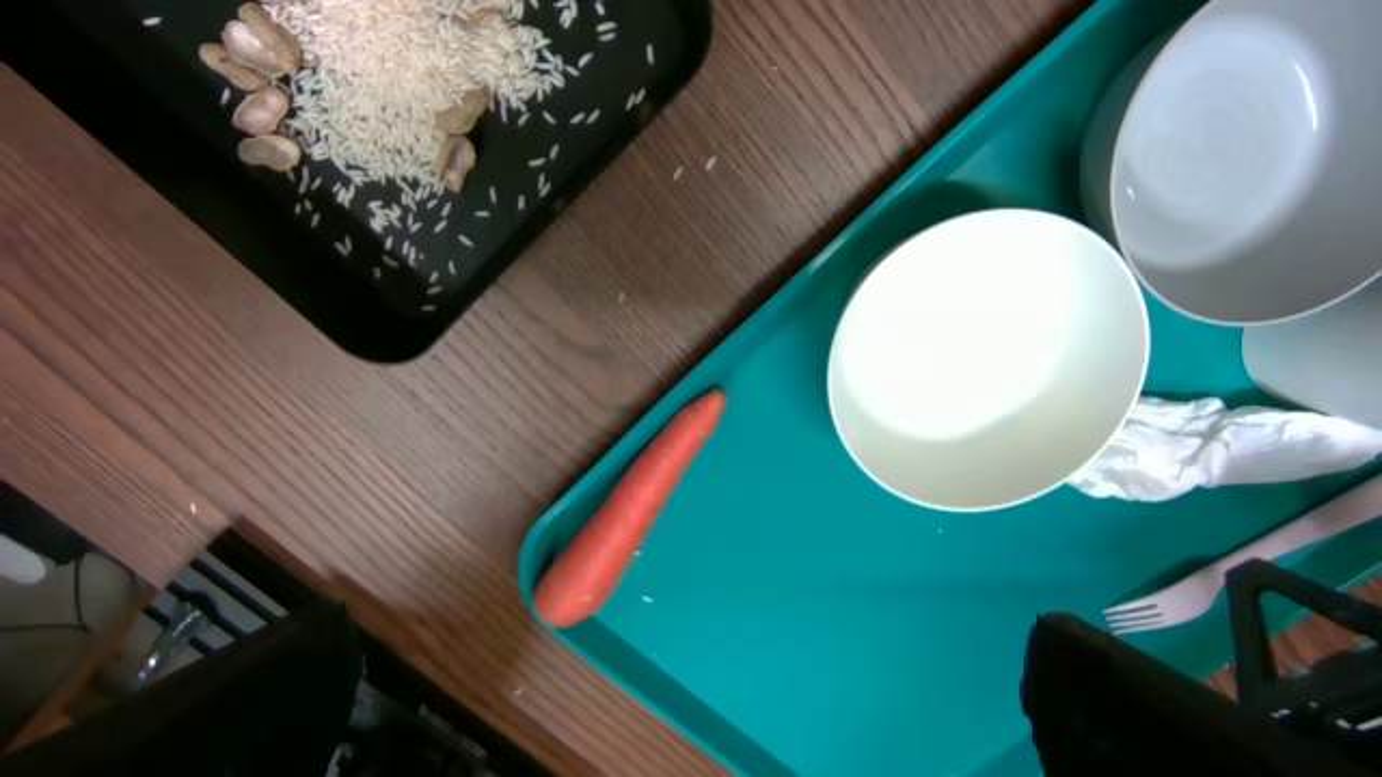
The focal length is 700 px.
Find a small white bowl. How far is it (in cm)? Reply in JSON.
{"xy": [990, 346], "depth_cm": 30.0}
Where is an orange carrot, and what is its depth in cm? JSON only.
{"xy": [584, 575], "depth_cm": 31.5}
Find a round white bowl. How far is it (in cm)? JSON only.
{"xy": [1236, 186], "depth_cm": 27.9}
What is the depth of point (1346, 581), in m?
0.34
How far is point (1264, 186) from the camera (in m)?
0.28
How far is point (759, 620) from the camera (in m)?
0.36
